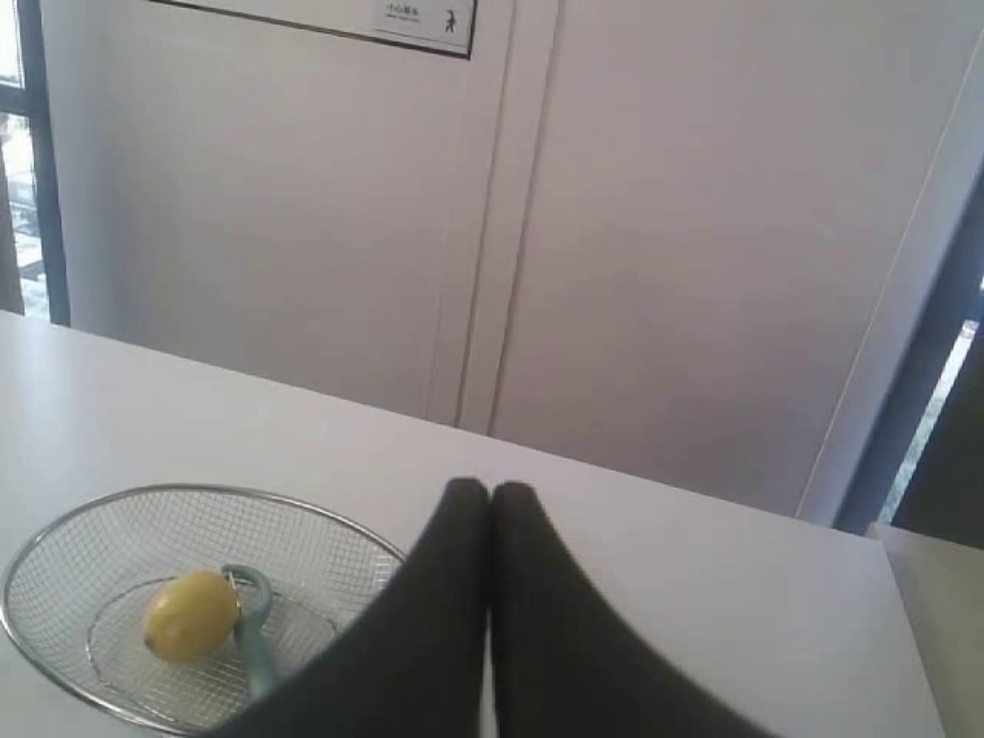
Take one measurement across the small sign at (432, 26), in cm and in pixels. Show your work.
Real size ≈ 13.4 cm
Edges: (375, 26), (471, 26)
Size in the image = 471 - 375 = 96 px
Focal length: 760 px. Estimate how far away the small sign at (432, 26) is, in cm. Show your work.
Depth = focal length * real size / size in the image = 760 * 13.4 / 96 = 106.1 cm
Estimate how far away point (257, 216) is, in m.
1.195
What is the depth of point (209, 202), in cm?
121.4
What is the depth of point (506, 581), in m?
0.087
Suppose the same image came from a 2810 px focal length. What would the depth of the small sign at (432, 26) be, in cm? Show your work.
Depth = focal length * real size / size in the image = 2810 * 13.4 / 96 = 392.2 cm
